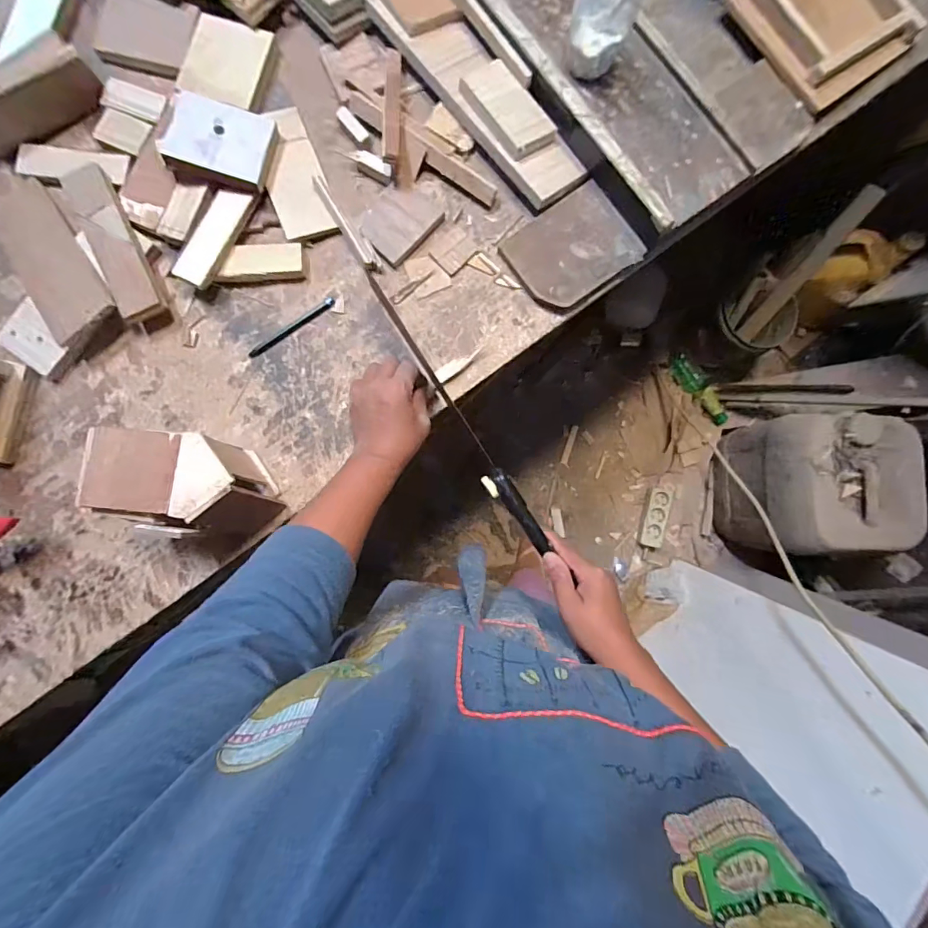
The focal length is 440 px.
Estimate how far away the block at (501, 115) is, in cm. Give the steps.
Edges: (474, 68), (539, 149)
True span ≈ 11.7 cm
Span in pixels = √((539 - 474)² + (149 - 68)²) = 104 px
Depth = focal length · true span / span in pixels = 440 · 11.7 / 104 = 49.5 cm
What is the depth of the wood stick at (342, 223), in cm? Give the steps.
Edges: (315, 175), (376, 271)
True span ≈ 13.0 cm
Span in pixels = √((376 - 315)² + (271 - 175)²) = 114 px
Depth = focal length · true span / span in pixels = 440 · 13.0 / 114 = 50.2 cm
